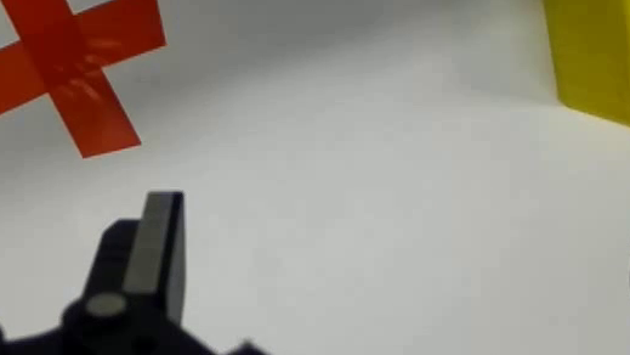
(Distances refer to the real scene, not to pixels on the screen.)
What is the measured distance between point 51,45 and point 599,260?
0.631 feet

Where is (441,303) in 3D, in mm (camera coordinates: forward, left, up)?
(285, -41, -41)

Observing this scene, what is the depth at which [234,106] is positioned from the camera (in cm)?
26.0

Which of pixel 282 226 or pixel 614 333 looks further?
pixel 614 333

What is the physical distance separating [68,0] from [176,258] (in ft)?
0.447

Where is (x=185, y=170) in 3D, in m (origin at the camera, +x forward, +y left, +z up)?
(0.262, 0.042, 0.002)

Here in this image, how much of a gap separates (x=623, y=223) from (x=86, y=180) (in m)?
0.177

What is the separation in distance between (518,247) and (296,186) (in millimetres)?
77

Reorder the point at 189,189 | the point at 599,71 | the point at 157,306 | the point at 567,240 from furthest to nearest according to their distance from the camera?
the point at 567,240 > the point at 189,189 > the point at 599,71 > the point at 157,306

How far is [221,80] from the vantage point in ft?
0.844

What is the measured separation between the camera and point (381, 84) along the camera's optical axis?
0.265 metres

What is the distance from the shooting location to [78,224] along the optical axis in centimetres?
26.1

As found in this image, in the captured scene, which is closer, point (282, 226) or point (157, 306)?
point (157, 306)

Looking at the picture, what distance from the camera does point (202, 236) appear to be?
268 millimetres

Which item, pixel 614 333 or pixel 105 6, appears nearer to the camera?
pixel 105 6

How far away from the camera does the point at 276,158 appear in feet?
0.871

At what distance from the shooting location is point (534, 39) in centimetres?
26.9

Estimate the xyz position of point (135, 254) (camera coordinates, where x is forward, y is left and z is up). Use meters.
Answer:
(0.132, 0.029, -0.012)

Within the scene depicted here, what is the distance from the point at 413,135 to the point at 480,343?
76 mm

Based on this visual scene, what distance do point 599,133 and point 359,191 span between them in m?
0.080

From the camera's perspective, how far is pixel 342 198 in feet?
0.891

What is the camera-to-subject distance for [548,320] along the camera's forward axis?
11.47 inches

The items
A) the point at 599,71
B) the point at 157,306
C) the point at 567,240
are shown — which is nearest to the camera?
the point at 157,306
